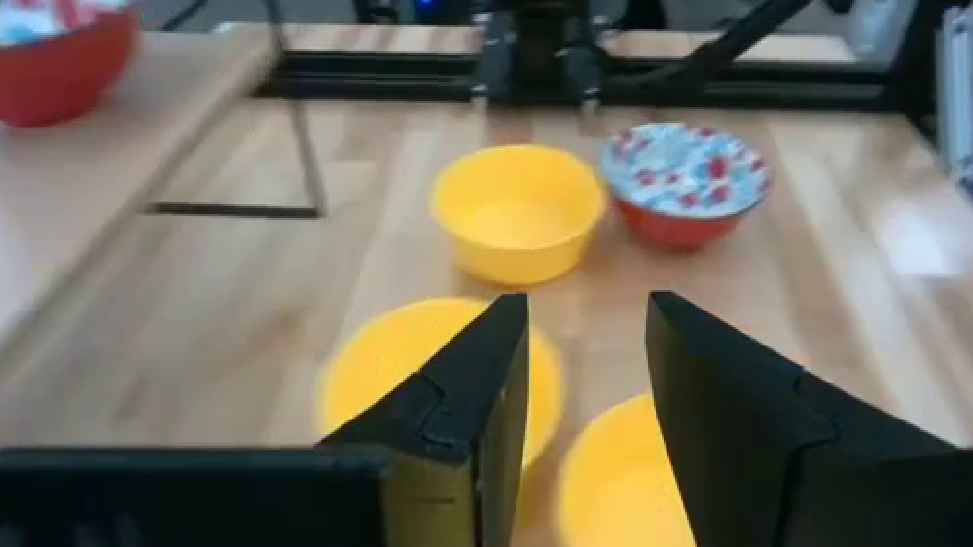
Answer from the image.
(1) do i go right to grab the yellow mini bowl located at (619, 516)? Answer yes or no.
Solution: Yes.
(2) How far in front of the end effector tip, along its axis, is the yellow mini bowl located at (619, 516)?
Solution: 13.8 centimetres.
(3) up or down, tool frame, gripper line to the yellow mini bowl located at (619, 516), how far
Solution: Down by 18.5 centimetres.
